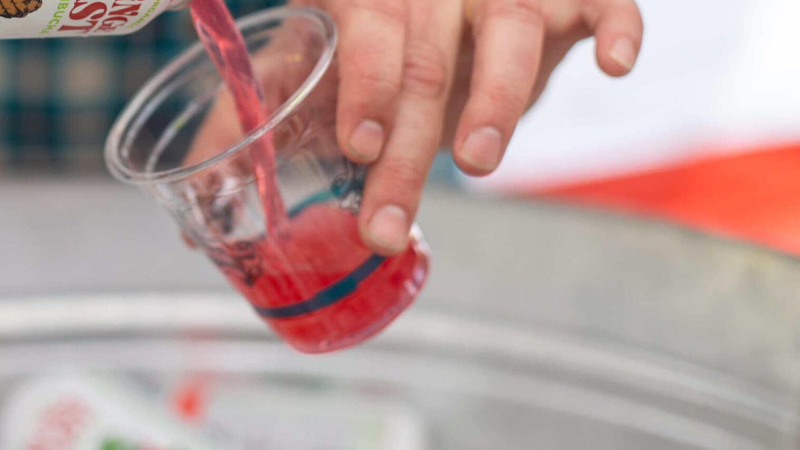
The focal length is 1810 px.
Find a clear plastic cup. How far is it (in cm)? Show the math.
Location: (308, 185)
Edge pixels: (186, 51), (362, 338)
Apparent size = √((362 - 186)² + (338 - 51)²) = 337 px
Actual size ≈ 9.5 cm
Distance from the camera = focal length · actual size / apparent size = 1810 · 9.5 / 337 = 51.0 cm
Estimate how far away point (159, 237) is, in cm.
63.8
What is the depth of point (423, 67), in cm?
51.4
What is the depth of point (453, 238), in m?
0.623
